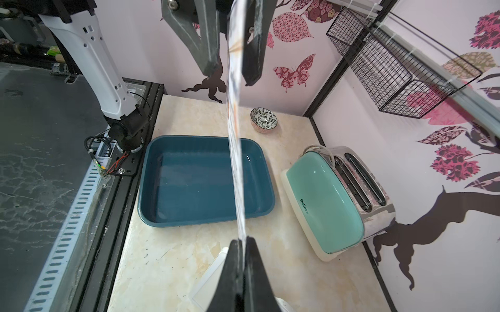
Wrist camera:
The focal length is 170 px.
1. What is the depth value of the dark teal tray?
51.9 cm
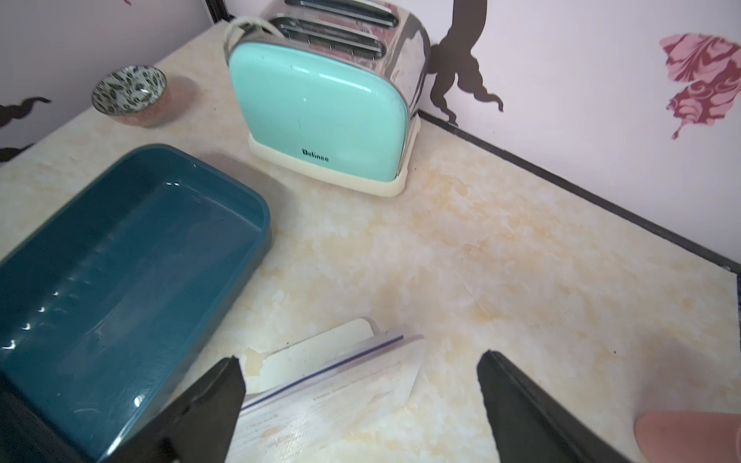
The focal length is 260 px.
2. What is the depth value of the mint toaster?
29.1 cm
